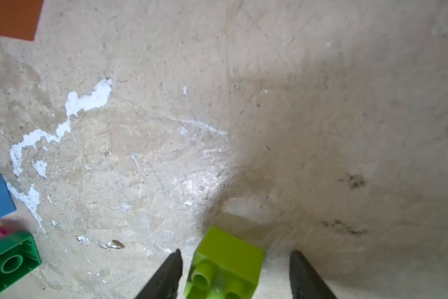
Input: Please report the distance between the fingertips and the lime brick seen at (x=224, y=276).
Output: It's 0.9 centimetres.
